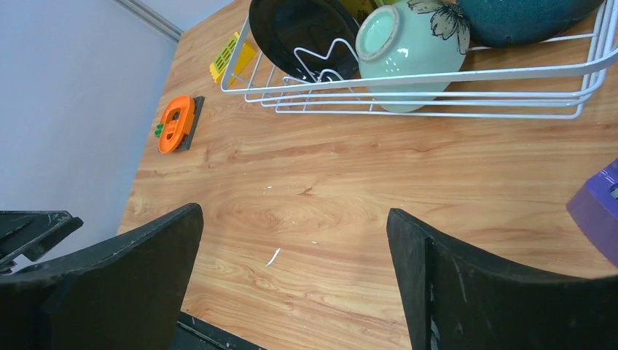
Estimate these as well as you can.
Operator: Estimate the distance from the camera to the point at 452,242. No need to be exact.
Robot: 96mm
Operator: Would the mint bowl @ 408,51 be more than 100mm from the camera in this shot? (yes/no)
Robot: yes
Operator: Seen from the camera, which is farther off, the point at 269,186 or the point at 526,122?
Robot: the point at 269,186
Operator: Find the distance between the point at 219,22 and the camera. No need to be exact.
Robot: 788mm
